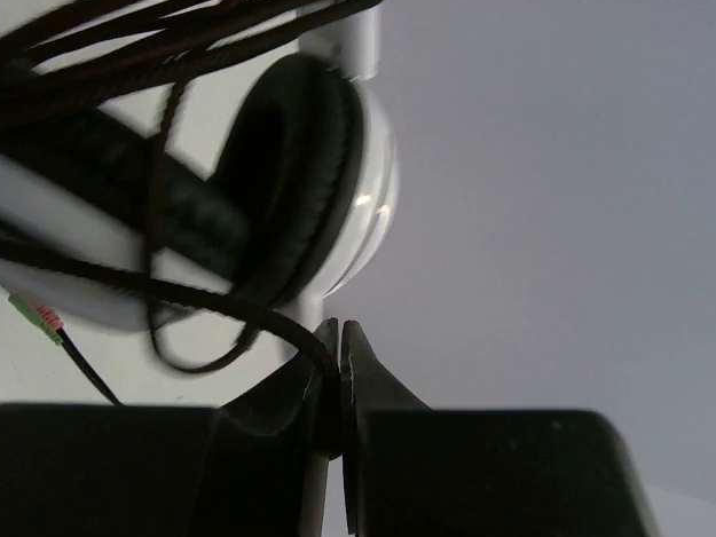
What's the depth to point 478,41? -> 47.2 cm
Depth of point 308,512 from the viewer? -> 7.0 cm
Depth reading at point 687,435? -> 56.9 cm
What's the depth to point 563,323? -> 57.4 cm
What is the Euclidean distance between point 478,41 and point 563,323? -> 35.3 cm
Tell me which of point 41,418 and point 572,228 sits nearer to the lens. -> Point 41,418
